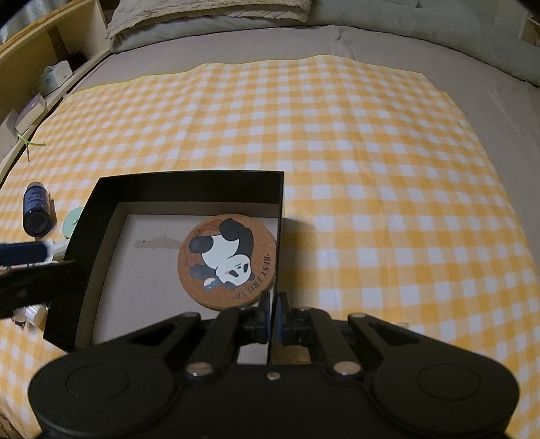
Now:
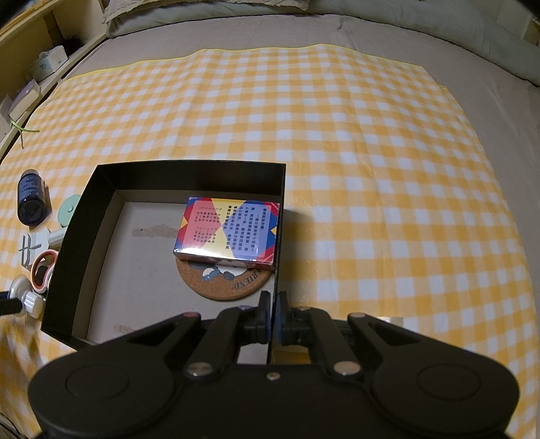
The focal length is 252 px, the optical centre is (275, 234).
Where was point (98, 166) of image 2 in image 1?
[100, 179]
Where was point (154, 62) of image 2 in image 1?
[157, 77]
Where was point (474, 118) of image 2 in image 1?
[476, 121]
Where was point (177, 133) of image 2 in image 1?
[179, 147]
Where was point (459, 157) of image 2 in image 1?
[462, 161]
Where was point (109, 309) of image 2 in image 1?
[111, 319]
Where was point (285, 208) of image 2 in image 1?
[286, 216]
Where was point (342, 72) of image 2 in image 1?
[341, 81]
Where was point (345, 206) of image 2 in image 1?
[347, 214]
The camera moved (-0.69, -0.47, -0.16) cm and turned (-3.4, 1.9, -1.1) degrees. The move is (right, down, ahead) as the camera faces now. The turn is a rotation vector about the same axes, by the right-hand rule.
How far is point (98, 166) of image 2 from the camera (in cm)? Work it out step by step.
In image 1: (100, 179)
Lens distortion: too large to triangulate
Depth by eye ≈ 20.9 cm
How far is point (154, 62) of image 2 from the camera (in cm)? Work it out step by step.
In image 1: (157, 77)
Lens distortion: too large to triangulate
Depth by eye ≈ 42.6 cm
